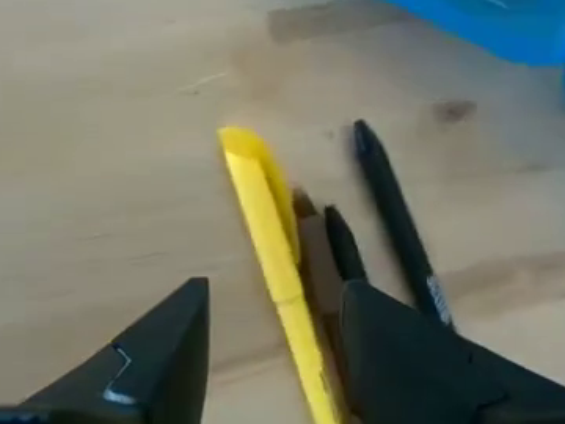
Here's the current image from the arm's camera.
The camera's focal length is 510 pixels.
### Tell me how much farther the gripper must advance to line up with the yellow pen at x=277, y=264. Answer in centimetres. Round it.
Estimated 7 centimetres.

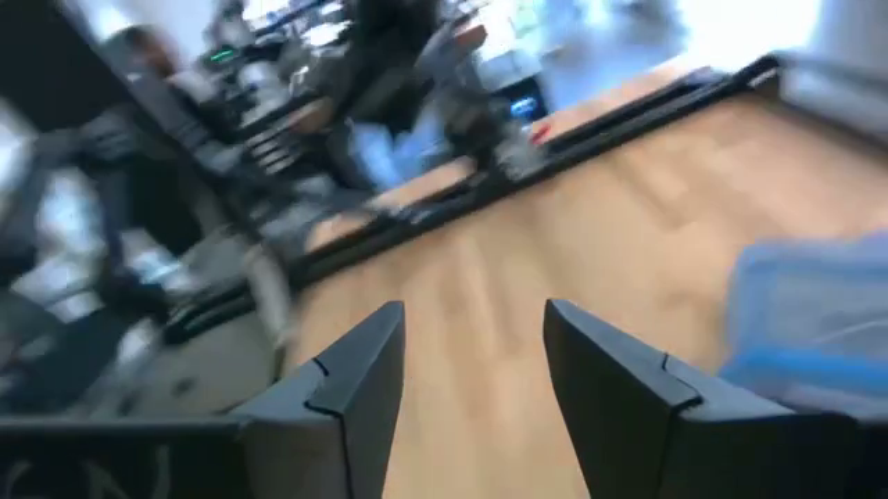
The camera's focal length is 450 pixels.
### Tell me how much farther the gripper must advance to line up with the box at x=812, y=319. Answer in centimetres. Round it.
Estimated 25 centimetres.

